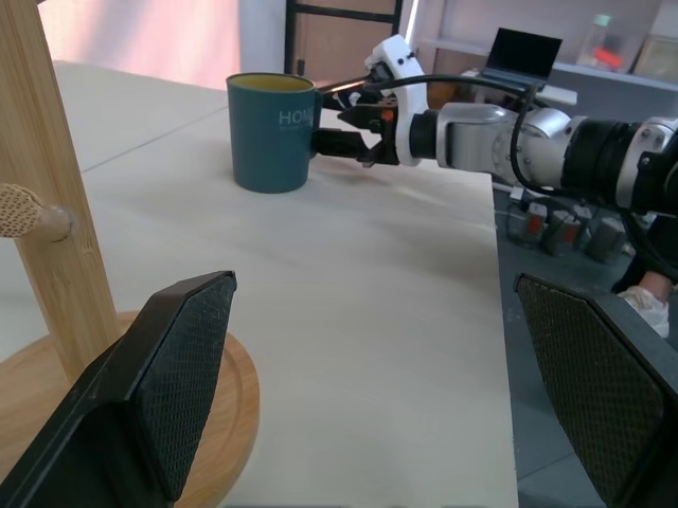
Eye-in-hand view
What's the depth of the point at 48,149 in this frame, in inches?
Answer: Depth: 4.4 inches.
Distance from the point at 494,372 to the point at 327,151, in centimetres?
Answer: Just about 27.2 centimetres.
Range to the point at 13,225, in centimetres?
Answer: About 11.5 centimetres.
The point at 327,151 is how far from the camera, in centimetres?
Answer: I'd say 42.6 centimetres.
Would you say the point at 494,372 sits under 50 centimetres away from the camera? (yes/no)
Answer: yes
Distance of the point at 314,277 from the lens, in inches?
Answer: It's roughly 11.7 inches from the lens.
